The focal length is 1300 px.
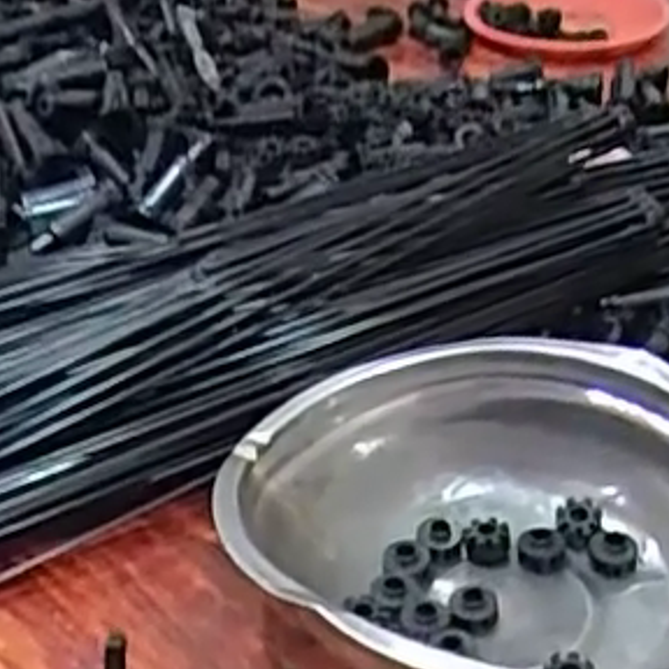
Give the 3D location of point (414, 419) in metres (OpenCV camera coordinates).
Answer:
(0.034, 0.036, 0.549)

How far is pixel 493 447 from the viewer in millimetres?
540

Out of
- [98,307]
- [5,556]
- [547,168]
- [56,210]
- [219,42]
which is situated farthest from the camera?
[219,42]

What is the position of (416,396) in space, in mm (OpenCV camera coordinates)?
(35, 26, 554)

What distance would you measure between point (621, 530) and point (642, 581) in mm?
24

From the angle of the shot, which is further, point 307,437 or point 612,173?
point 612,173

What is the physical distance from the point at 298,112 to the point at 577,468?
36.6 cm

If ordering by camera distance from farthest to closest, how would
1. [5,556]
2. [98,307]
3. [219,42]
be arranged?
[219,42], [98,307], [5,556]

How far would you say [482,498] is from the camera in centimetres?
54.6

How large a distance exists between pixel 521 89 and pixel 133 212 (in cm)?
33.5

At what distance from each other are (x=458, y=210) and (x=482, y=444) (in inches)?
6.52

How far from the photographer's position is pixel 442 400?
553 mm

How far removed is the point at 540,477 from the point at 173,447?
157 millimetres

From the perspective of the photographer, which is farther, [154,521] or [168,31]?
[168,31]

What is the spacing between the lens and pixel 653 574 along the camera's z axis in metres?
0.508

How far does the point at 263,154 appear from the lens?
792mm

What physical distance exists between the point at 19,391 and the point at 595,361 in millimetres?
247

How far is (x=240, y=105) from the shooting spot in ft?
2.763

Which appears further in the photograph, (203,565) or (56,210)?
(56,210)

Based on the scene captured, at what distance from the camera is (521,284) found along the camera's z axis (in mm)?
631

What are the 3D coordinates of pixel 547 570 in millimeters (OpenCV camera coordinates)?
(86, 95, 516)

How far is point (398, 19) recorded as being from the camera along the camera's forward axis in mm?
1076

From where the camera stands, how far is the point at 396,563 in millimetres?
514
